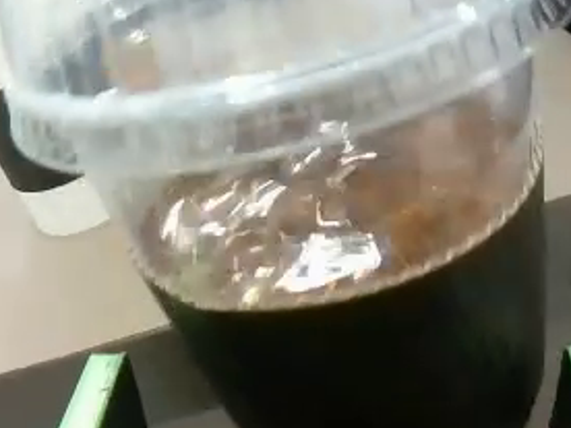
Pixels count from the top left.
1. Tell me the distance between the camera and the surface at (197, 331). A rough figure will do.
11 centimeters or so.
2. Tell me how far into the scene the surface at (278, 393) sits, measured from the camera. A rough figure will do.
12 centimeters, roughly.
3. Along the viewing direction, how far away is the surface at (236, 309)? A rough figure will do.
Looks like 11 centimeters.
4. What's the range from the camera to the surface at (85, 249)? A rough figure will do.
Its depth is about 37 centimeters.
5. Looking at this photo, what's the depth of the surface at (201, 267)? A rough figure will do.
Approximately 10 centimeters.
